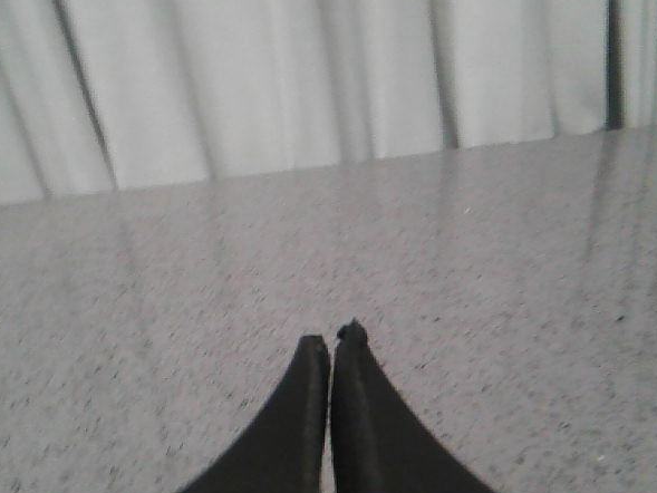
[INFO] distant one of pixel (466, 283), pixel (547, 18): Pixel (547, 18).
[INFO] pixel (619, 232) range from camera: 440mm.
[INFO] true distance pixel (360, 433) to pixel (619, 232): 428mm.
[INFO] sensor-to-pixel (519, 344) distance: 318mm.
